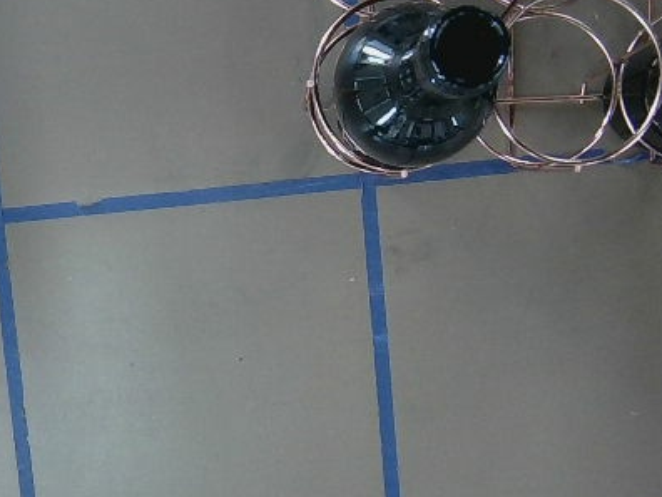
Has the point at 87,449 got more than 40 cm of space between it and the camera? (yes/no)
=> Yes
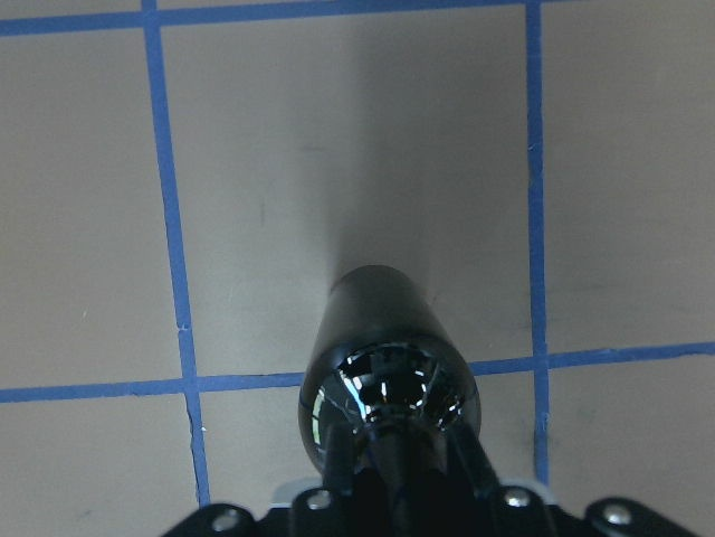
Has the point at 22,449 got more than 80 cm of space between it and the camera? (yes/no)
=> No
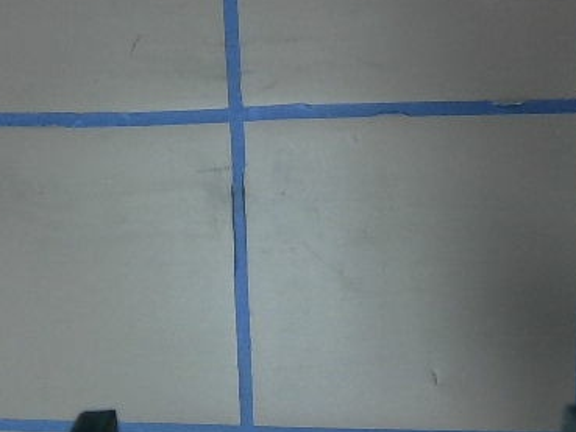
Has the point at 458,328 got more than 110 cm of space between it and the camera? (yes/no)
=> No
